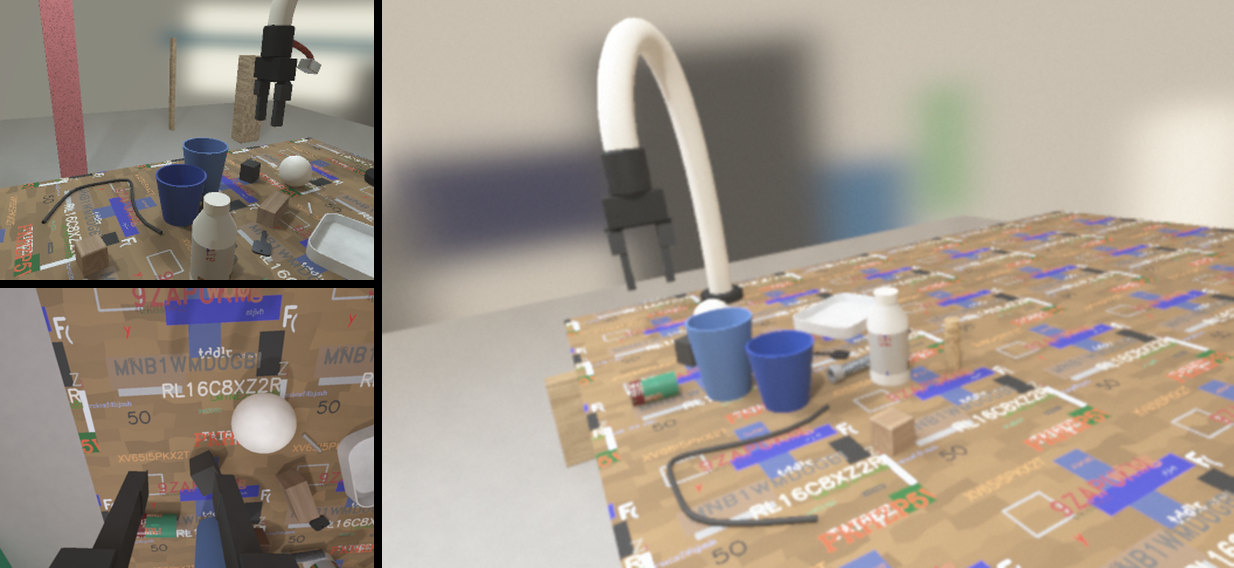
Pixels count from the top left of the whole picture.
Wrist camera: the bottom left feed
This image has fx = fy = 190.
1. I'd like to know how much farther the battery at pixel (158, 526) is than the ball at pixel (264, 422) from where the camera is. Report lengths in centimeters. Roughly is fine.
Estimated 9 cm.
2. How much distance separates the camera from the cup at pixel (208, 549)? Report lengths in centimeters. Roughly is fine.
Depth: 26 cm.
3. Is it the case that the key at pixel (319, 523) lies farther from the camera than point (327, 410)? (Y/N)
Y
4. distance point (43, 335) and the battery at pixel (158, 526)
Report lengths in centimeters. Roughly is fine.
approx 121 cm
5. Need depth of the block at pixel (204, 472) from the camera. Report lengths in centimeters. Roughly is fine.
About 23 cm.
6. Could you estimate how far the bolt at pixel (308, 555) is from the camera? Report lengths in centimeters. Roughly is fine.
That's 33 cm.
